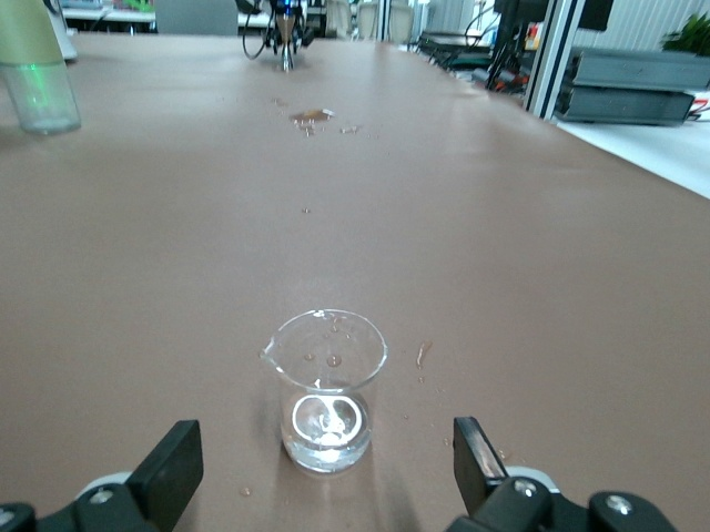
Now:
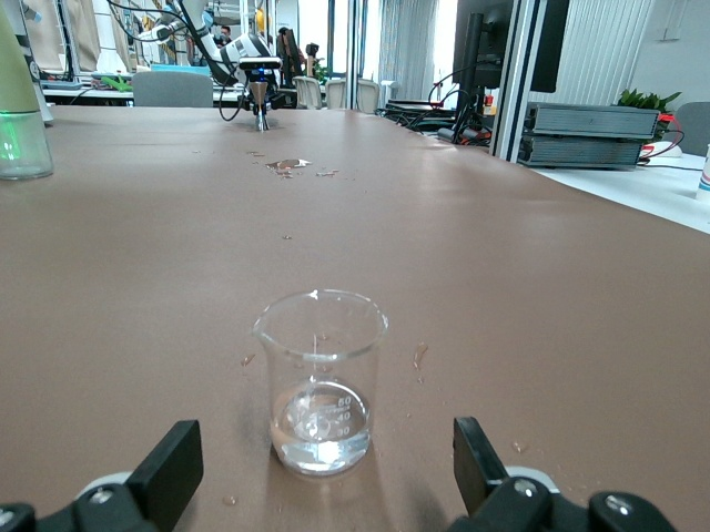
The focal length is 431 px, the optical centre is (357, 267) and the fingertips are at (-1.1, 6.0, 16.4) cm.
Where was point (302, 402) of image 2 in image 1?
[306, 407]
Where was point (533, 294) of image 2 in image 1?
[544, 285]
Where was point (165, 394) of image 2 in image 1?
[188, 383]
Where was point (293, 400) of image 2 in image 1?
[299, 405]
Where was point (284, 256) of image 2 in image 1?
[302, 234]
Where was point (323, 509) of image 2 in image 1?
[323, 504]
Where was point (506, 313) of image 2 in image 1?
[515, 306]
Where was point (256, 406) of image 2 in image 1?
[271, 399]
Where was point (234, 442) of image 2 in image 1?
[250, 435]
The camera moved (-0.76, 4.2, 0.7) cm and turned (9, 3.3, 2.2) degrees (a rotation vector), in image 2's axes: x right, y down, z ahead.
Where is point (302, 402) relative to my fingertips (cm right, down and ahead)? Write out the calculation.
Match in image 1: (306, 407)
Lens distortion: small
Without the rotation = (306, 407) rotated by (-9, -3.3, -2.2) degrees = (283, 491)
Disparity in y = 491 - 402 = 89 px
Pixels from centre = 491 - 267 = 224 px
Depth = (focal length · move down - pixels from centre · move ahead) / disparity = (431 · 4.2 - 224 · 0.7) / 89 = (1810.2 - 156.8) / 89 = 1653.4 / 89 = 18.6 cm
Right of the camera = (x - centre x) · depth / focal length = (302 - 357) · 18.6 / 431 = -2.4 cm
Down from the camera = (y - centre y) · depth / focal length = (402 - 267) · 18.6 / 431 = 5.8 cm
From the fingertips = (right, down, depth) - fingertips = (-2.4, 5.8, 18.6) - (-1.1, 6.0, 16.4) = (-1.3, -0.2, 2.2) cm
Between the fingers? no
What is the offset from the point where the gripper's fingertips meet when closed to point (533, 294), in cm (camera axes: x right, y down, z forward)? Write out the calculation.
Match in image 1: (544, 285)
Lens distortion: small
Without the rotation = (544, 285) rotated by (-9, -3.3, -2.2) degrees = (520, 346)
Disparity in y = 346 - 294 = 52 px
Pixels from centre = 346 - 267 = 79 px
Depth = (focal length · move down - pixels from centre · move ahead) / disparity = (431 · 4.2 - 79 · 0.7) / 52 = (1810.2 - 55.3) / 52 = 1754.9 / 52 = 33.7 cm
Right of the camera = (x - centre x) · depth / focal length = (533 - 357) · 33.7 / 431 = 13.8 cm
Down from the camera = (y - centre y) · depth / focal length = (294 - 267) · 33.7 / 431 = 2.1 cm
From the fingertips = (right, down, depth) - fingertips = (13.8, 2.1, 33.7) - (-1.1, 6.0, 16.4) = (14.9, -3.9, 17.3) cm
Between the fingers? no
